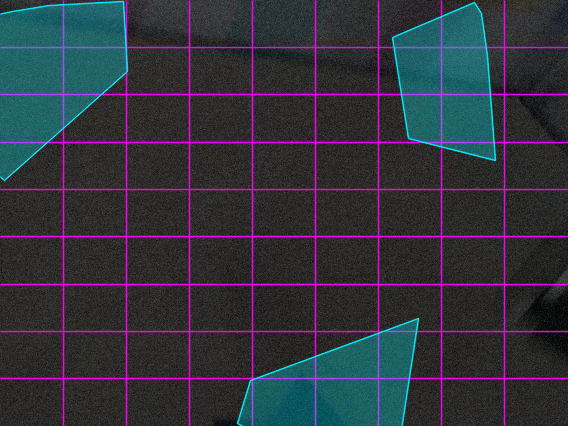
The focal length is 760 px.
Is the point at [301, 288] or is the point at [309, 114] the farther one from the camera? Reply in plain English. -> The point at [309, 114] is the more distant one.
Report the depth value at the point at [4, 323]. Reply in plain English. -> About 36.8 cm from the camera.
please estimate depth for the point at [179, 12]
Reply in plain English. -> The camera is 65.8 cm from the point at [179, 12].
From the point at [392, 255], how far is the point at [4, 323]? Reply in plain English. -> Roughly 30.2 cm.
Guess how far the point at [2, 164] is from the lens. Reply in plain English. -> About 44.7 cm from the camera.
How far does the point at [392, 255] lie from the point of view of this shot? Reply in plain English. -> Somewhere near 57.3 cm.
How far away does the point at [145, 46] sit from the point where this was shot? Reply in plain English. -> It's 61.8 cm away.
